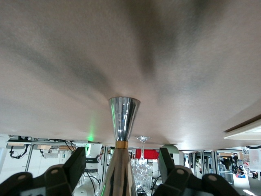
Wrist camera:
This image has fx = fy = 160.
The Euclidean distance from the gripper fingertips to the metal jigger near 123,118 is 5 centimetres.
